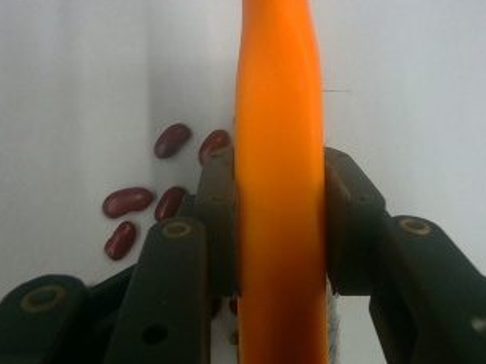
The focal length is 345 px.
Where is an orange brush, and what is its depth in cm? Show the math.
Location: (279, 149)
Opposite edges: (236, 181), (323, 179)
Apparent size = √((323 − 236)² + (181 − 179)²) = 87 px
True size ≈ 1.8 cm
Distance from the camera = focal length × true size / apparent size = 345 × 1.8 / 87 = 7.1 cm
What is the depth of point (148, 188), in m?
0.122
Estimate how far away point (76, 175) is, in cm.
11.4
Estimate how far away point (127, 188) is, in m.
0.119
